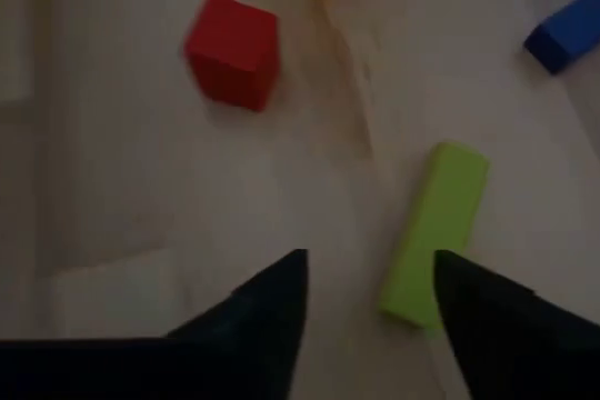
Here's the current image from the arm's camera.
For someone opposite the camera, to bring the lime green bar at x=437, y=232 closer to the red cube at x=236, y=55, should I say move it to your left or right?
Right
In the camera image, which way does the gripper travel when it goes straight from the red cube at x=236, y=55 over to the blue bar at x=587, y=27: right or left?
Right
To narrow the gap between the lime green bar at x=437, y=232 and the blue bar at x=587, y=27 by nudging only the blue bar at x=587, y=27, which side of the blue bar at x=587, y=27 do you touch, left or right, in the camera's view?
Right
